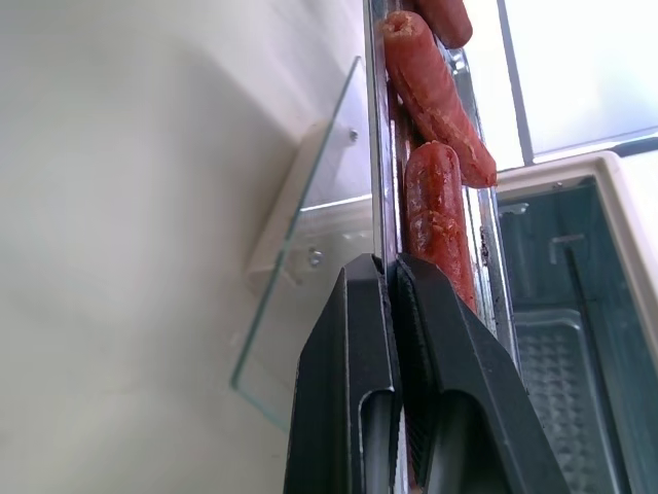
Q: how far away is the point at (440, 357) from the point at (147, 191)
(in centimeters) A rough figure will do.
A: 14 centimeters
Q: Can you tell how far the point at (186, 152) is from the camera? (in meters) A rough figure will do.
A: 0.18 meters
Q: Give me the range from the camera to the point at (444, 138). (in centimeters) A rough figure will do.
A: 13 centimeters
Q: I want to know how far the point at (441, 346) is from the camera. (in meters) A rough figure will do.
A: 0.06 meters
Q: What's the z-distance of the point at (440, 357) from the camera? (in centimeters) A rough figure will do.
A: 6 centimeters
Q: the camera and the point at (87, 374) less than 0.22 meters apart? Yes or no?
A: yes
